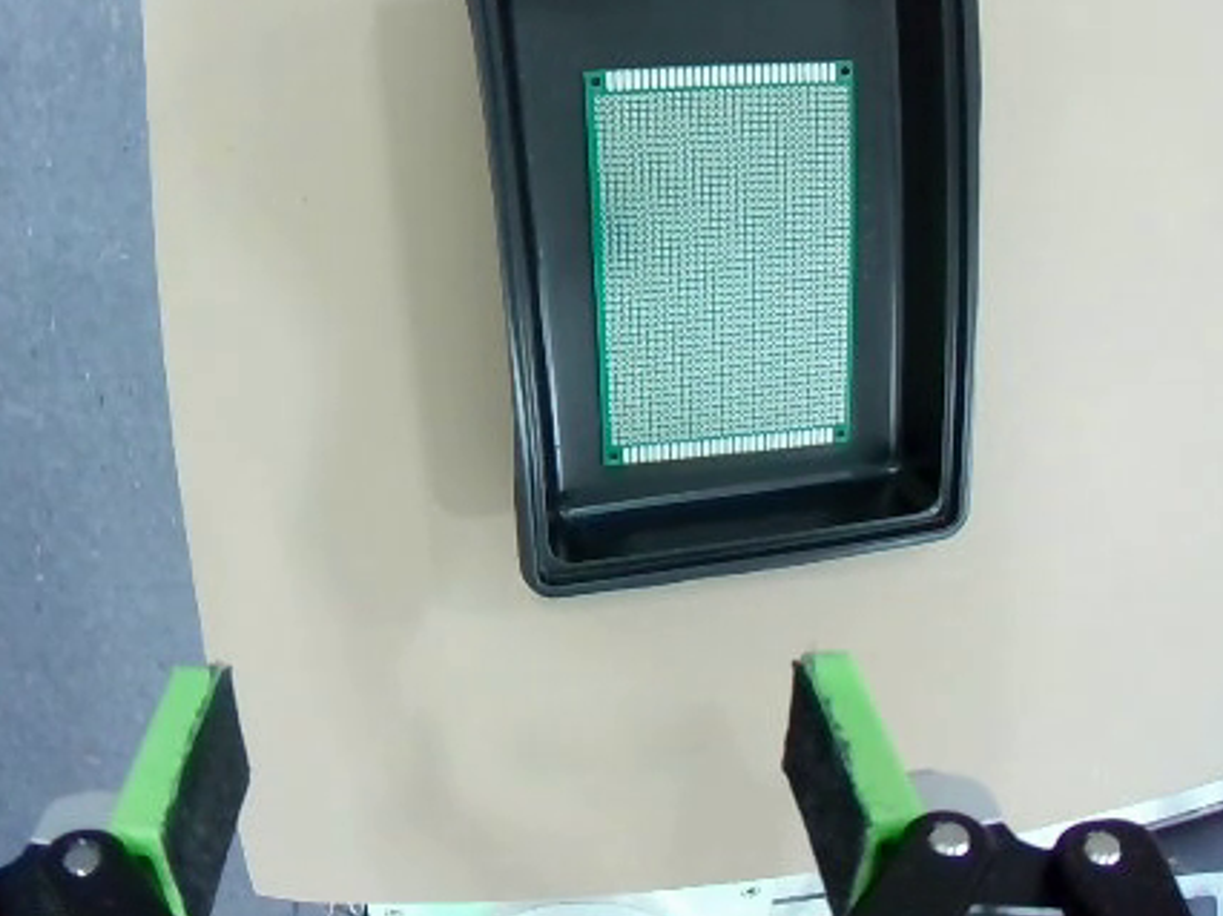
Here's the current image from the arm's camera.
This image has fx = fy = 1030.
**Question:** Length of the board seen at (x=722, y=262) (cm)?
**Answer:** 11.9 cm.

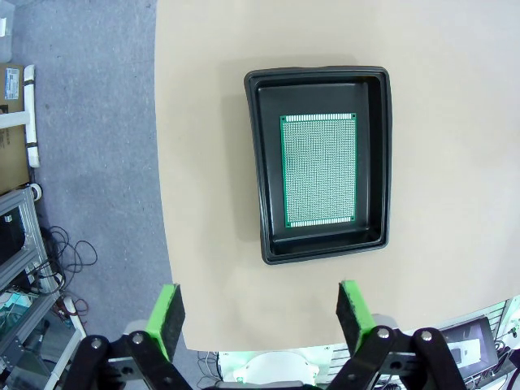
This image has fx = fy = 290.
**Question:** Length of the BCB seen at (x=318, y=170) (cm)?
**Answer:** 11.9 cm.

